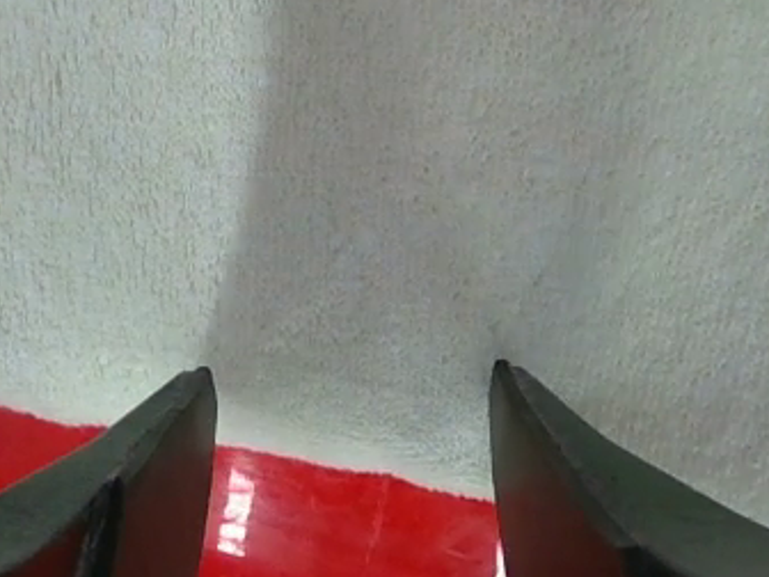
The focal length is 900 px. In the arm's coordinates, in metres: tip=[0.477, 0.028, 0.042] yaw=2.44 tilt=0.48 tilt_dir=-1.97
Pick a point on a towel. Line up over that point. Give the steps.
Towel: pixel (337, 65)
Where the gripper would land: (352, 378)
Offset right in the image ≈ -0.001 m
Offset up in the image ≈ 0.053 m
Image right, in the arm's axes = (cos(yaw), sin(yaw)) = (cos(2.44), sin(2.44)) = (-0.764, 0.645)
Image up, in the arm's axes = (-sin(yaw), cos(yaw)) = (-0.645, -0.764)
Move = offset right × image right + offset up × image up = -0.001 × (-0.764, 0.645) + 0.053 × (-0.645, -0.764) = (-0.033, -0.041) m
Target = tip + move = (0.477, 0.028) + (-0.033, -0.041) = (0.444, -0.013) m
Distance to move = √((-0.033)² + (-0.041)²) = 0.053 m
Lined up to begin with (within 0.02 m)? 0.053 ≥ 0.02, so no
